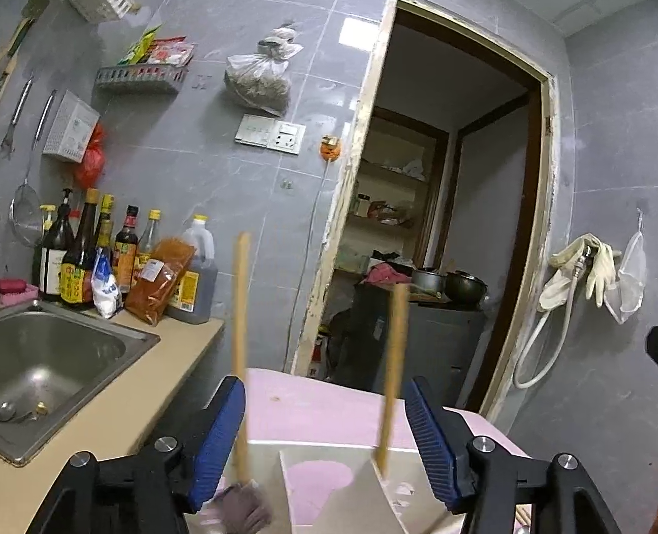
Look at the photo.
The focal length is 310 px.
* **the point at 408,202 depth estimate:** 223.7 cm.
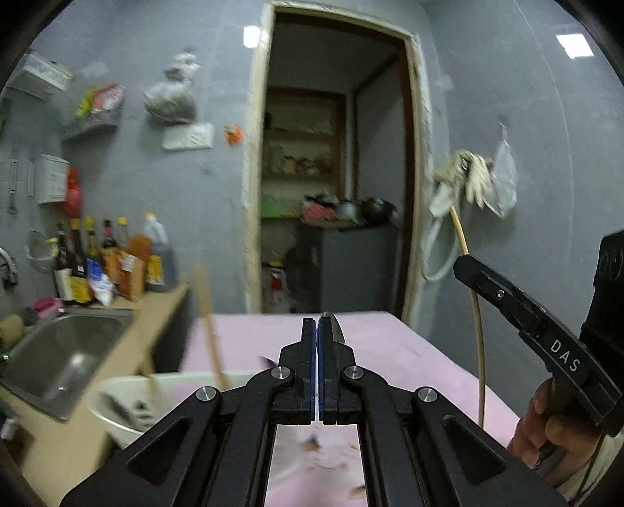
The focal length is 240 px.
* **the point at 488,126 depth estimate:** 62.7 cm.
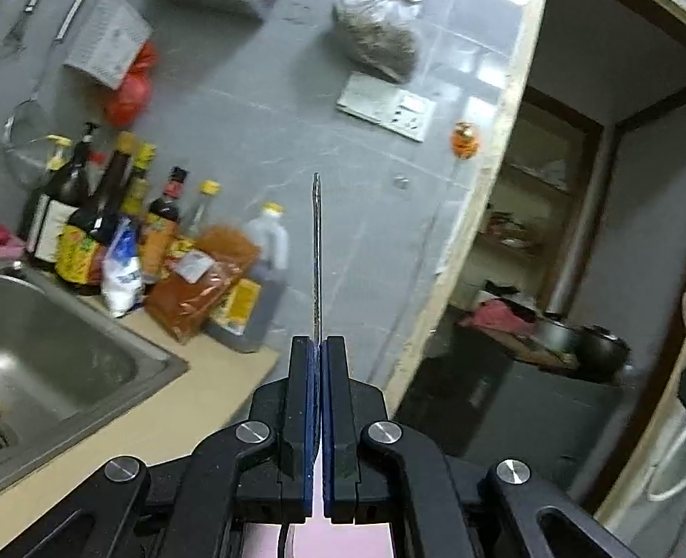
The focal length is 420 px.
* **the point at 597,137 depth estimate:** 187.2 cm.
